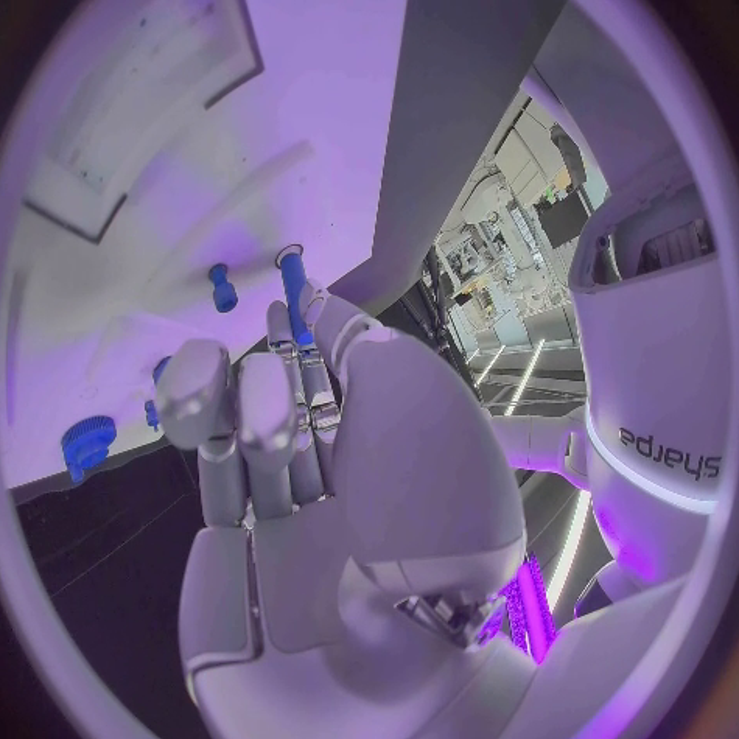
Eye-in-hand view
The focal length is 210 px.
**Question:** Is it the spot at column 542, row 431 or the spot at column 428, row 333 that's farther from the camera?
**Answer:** spot at column 428, row 333

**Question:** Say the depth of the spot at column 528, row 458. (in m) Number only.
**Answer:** 0.334

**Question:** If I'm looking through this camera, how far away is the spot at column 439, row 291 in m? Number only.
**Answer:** 0.628

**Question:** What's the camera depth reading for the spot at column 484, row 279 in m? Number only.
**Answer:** 2.818

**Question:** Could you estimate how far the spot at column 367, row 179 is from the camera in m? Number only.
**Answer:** 0.125

